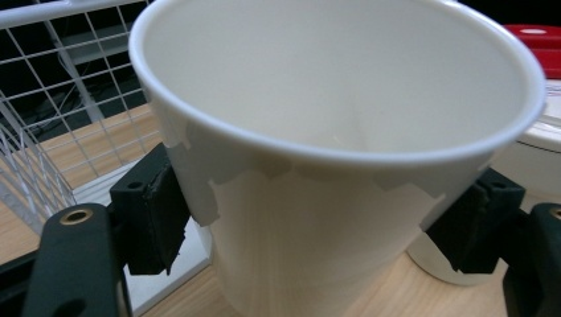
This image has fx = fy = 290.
Q1. Is the point at <160, 281> in excess of 0.46 m from the lens? Reply YES or NO.
A1. NO.

Q2. Estimate the camera's range to the point at <15, 241>. Tell me briefly.
A2. About 0.246 m from the camera.

Q3. Check whether the distance from the camera to the point at <430, 248> exceeds 0.08 m. Reply YES or NO.
A3. YES.

Q4. I'd like the distance from the camera to the point at <404, 264>. Tell me briefly.
A4. Approximately 0.221 m.

Q5. farther from camera: the point at <433, 297> than the point at <131, 135>? Reply YES or NO.
A5. NO.

Q6. What is the depth value of the point at <72, 95>? Answer in a sentence.
A6. That's 1.715 m.

Q7. Estimate the distance that separates the point at <430, 248> and the point at <160, 281>. Answer in a sentence.
A7. That's roughly 0.192 m.

